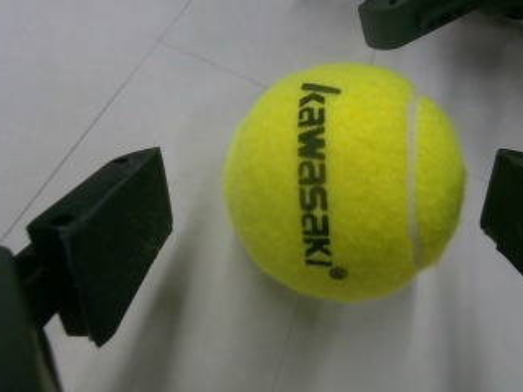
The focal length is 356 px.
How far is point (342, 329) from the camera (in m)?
0.121
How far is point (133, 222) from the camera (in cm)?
7.6
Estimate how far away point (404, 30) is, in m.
0.129
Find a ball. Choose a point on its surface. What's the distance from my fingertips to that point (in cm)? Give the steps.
Where the fingertips would meet: pixel (319, 180), depth ≈ 10.8 cm
Ball: pixel (347, 180), depth ≈ 7.5 cm
Forward = object depth - fingertip depth = 7.5 - 10.8 = -3.3 cm
Right of the fingertips ≈ 0.4 cm
Down from the fingertips ≈ 0.1 cm
Total distance = √(forward² + right² + down²) = √((-3.3)² + 0.4² + 0.1²) = 3.3 cm
